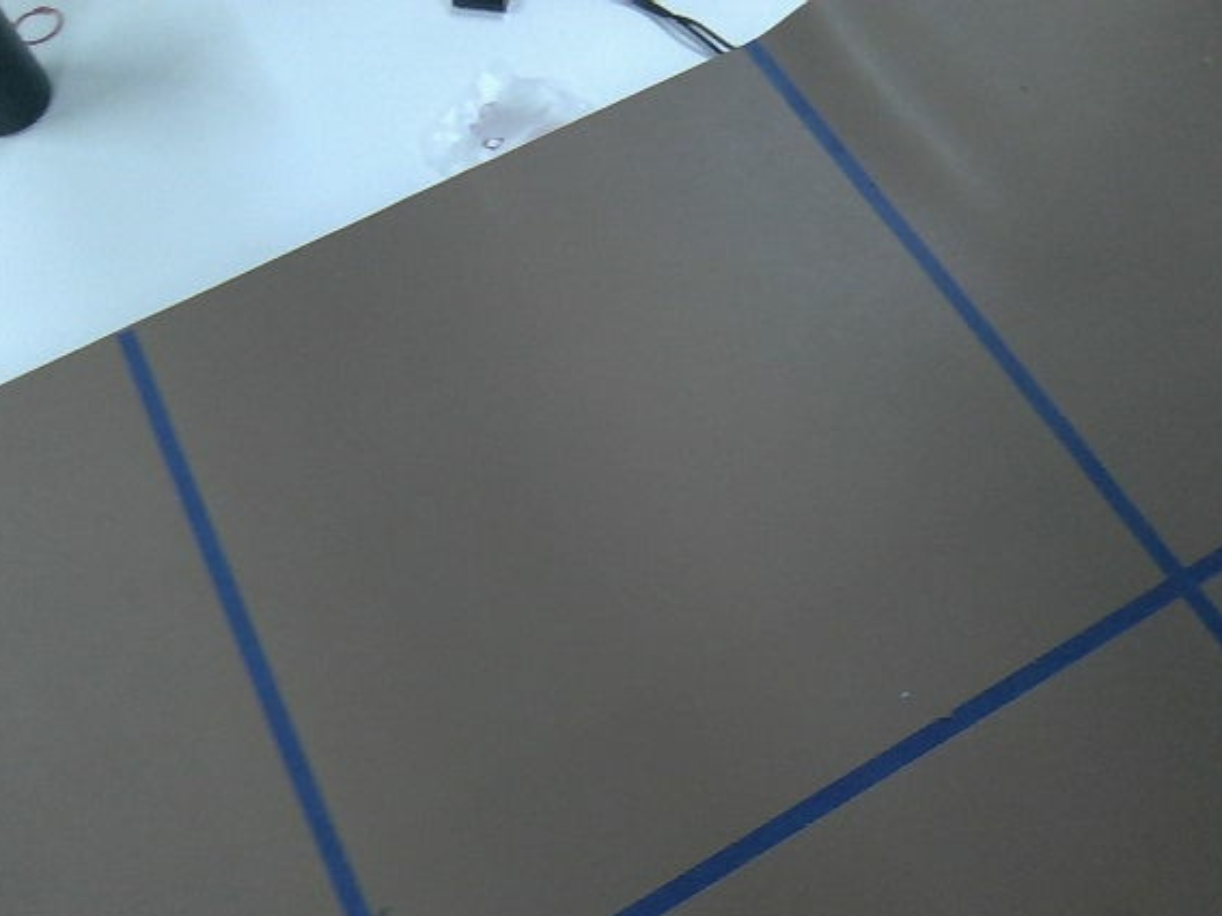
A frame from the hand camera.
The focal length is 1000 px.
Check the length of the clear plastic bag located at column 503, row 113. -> Approx. 9.0 cm
